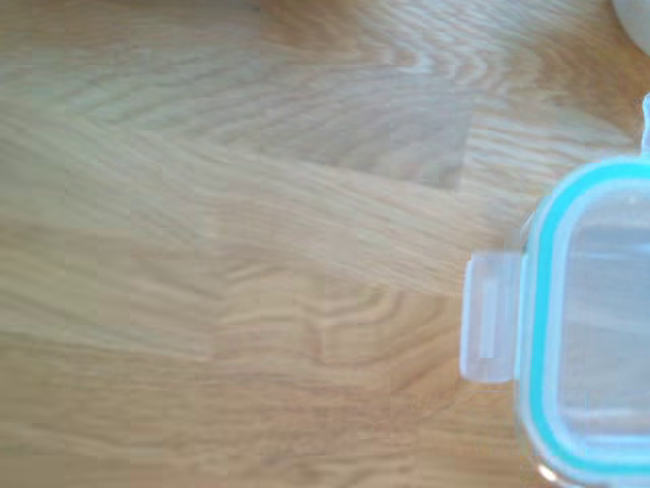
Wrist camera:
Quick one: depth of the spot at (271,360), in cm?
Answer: 28.2 cm.
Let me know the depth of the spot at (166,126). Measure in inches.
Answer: 10.8 in.
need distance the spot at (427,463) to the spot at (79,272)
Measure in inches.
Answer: 7.2 in.
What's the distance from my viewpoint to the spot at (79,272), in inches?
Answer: 10.7 in.
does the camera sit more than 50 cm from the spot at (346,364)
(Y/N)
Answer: N.
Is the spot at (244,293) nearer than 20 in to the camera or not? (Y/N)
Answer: Y.
